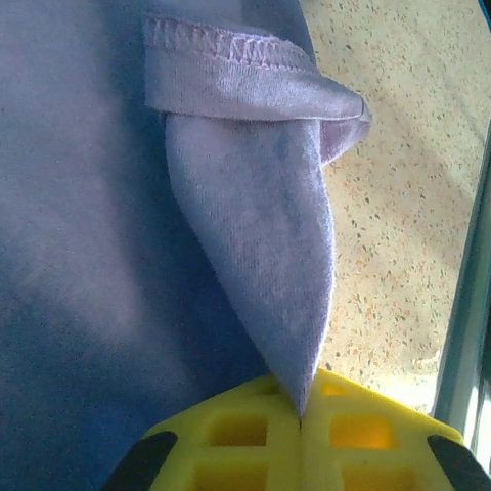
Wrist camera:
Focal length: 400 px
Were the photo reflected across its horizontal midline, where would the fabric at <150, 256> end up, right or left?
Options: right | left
left

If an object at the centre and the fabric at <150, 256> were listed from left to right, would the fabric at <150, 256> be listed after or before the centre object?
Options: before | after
before

